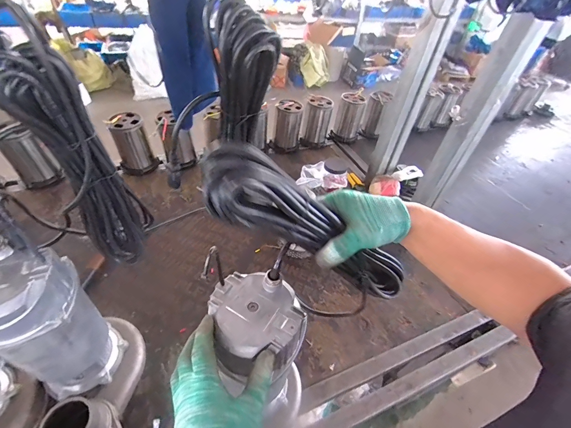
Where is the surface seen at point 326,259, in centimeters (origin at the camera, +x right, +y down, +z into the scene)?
(4.8, 5.3, 32.9)

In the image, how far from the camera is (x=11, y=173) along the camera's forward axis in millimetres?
1047

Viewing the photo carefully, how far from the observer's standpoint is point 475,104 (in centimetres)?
88.1

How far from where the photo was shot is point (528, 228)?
114.1 centimetres

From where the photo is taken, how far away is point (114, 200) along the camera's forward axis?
44.7 centimetres

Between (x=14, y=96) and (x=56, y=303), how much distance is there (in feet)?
0.87

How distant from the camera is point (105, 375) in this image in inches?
21.41

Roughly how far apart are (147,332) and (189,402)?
19.47 inches

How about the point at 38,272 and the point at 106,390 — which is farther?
the point at 106,390

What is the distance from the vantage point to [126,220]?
0.48m

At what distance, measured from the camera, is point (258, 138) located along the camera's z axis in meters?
1.27

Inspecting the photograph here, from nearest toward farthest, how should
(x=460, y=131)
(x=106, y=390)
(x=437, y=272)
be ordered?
(x=437, y=272) → (x=106, y=390) → (x=460, y=131)

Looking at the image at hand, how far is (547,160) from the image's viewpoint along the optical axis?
5.035 ft

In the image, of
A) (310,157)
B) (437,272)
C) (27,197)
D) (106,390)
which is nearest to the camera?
(437,272)

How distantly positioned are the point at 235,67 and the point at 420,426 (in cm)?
185.9

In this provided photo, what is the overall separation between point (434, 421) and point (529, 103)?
2.08 meters

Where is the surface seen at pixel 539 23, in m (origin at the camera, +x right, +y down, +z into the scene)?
(0.485, -0.365, 0.540)

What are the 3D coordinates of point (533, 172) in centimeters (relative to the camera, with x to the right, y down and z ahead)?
(126.1, -21.0, 143.6)

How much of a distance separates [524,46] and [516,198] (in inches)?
34.25

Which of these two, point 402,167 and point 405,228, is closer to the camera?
point 405,228

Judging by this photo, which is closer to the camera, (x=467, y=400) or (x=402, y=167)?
(x=402, y=167)

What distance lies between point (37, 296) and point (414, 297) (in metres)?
0.88

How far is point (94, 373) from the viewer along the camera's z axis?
1.759 ft
